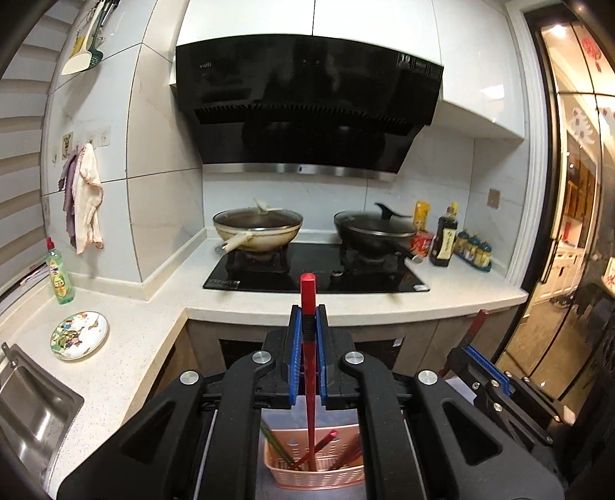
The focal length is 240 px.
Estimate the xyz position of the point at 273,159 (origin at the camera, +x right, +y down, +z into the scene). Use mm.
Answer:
(-146, -381, 942)

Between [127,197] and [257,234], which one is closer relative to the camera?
[127,197]

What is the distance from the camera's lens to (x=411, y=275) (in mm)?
833

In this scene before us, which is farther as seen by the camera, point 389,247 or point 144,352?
point 389,247

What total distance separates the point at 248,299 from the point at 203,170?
666 mm

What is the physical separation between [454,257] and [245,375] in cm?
126.2

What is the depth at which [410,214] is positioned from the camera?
1.148 m

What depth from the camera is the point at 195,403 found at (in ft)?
0.177

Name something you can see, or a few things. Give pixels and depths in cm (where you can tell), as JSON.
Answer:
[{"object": "white counter", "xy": [384, 303], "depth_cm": 67.1}, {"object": "bright red chopstick", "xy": [308, 303]}, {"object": "black lidded pan", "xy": [374, 228], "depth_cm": 76.1}, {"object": "pink perforated utensil basket", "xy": [316, 479]}, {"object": "steel sink", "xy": [30, 412]}, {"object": "cream wok", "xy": [256, 230], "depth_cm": 69.8}]

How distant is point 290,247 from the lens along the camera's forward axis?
1.028 meters

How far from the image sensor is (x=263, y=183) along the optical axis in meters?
1.050

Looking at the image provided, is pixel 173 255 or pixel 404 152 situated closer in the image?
pixel 173 255

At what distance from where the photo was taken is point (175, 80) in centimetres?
54.0

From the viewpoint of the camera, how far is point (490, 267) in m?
0.913

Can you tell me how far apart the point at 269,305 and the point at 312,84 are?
0.680 m

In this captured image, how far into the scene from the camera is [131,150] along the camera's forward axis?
0.452 metres

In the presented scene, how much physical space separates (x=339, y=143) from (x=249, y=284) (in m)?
0.645

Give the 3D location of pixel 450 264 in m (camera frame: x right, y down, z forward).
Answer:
(0.669, 0.071, 0.970)
